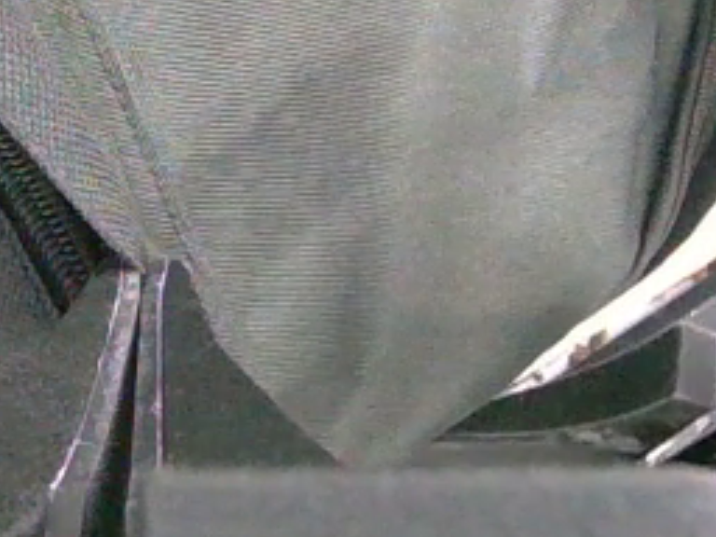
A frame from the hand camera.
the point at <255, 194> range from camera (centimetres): 23
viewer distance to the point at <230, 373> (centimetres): 10
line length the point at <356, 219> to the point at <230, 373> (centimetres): 16
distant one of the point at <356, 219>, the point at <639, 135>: point at <639, 135>
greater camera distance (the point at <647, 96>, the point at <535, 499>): point at <647, 96>
